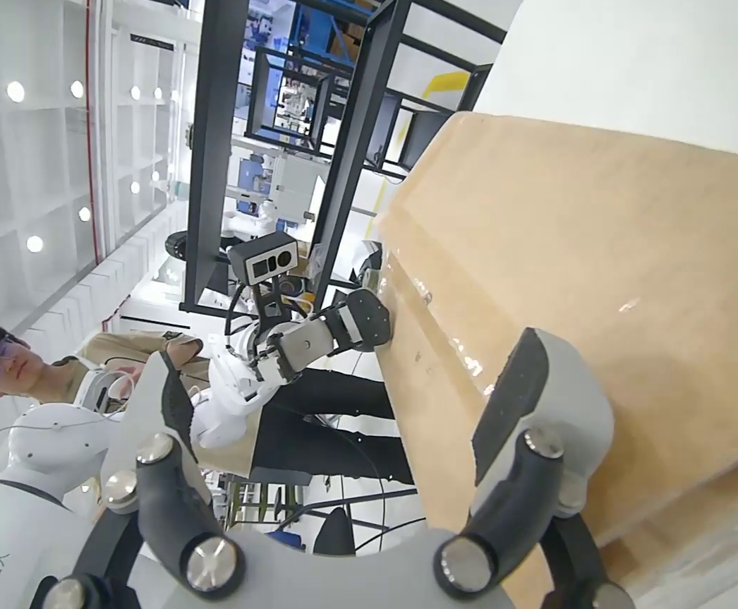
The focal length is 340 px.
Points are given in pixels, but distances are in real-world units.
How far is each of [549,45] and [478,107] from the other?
0.160 m

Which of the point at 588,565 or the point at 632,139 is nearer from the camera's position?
the point at 588,565

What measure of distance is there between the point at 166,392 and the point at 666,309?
162 millimetres

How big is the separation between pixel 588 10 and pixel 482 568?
1.843 feet

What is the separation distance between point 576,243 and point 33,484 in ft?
2.103

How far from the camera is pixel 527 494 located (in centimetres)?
6.5

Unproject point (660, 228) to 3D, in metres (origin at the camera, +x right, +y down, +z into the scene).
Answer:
(0.107, -0.028, 0.124)

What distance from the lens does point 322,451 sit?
93.3 cm

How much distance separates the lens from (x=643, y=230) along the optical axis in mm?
129

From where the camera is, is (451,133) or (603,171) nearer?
(603,171)

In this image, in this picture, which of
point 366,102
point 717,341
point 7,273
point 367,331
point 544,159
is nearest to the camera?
point 717,341

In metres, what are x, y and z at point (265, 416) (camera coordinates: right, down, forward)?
(-0.278, 0.305, 0.904)

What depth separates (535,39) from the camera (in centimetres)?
47.3

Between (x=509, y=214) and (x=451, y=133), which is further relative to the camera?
(x=451, y=133)

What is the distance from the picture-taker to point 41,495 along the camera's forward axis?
0.389m

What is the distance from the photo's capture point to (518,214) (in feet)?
0.626

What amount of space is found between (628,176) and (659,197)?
18 mm

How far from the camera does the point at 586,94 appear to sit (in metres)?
0.373

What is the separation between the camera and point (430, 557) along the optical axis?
0.059m

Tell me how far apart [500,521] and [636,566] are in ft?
0.299

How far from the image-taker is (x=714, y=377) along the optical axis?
0.099m

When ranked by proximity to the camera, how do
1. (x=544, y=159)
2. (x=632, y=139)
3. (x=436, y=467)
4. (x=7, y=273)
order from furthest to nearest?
(x=7, y=273) > (x=436, y=467) > (x=544, y=159) > (x=632, y=139)

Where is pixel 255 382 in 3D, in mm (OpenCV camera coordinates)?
(-151, 105, 448)
